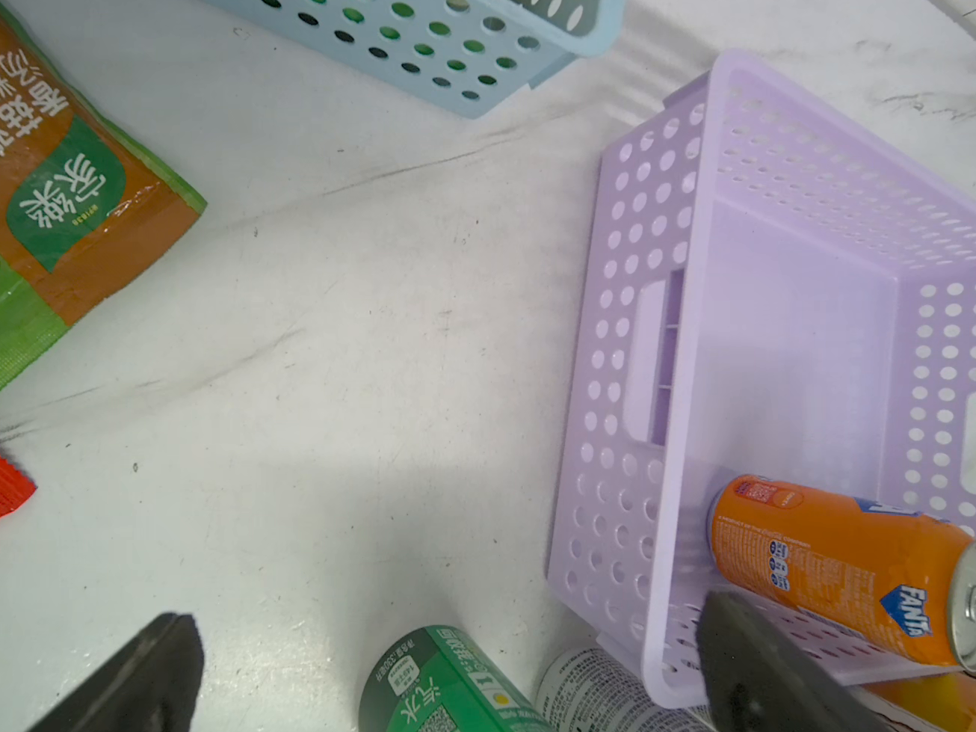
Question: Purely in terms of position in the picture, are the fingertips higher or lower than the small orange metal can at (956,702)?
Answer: Higher

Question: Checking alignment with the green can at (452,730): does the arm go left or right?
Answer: Right

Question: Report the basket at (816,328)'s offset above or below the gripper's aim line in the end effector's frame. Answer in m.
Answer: Down: 0.066 m

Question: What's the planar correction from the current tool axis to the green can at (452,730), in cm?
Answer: Right: 1.1 cm, down: 10.7 cm

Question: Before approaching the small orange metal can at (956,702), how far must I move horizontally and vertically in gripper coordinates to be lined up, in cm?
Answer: Right: 28.7 cm, down: 19.4 cm

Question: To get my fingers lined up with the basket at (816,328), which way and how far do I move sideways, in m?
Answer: Right: 0.285 m

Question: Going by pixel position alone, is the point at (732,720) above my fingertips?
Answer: No

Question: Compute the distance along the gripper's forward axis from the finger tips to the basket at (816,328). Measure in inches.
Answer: 10.5 in

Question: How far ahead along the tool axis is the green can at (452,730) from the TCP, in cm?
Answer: 4.0 cm

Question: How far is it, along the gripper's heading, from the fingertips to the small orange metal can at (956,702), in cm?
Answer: 9.7 cm

